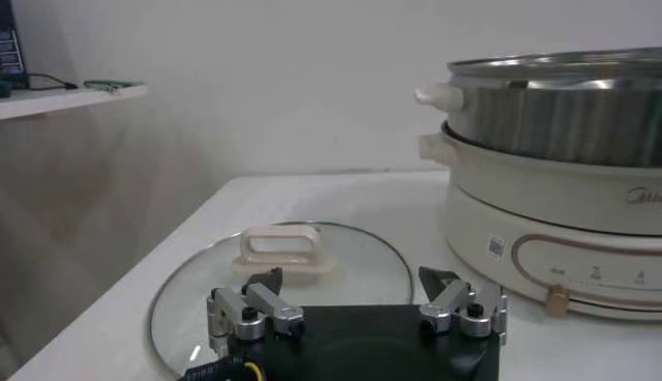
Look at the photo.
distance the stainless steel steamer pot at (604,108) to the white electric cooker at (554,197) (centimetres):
8
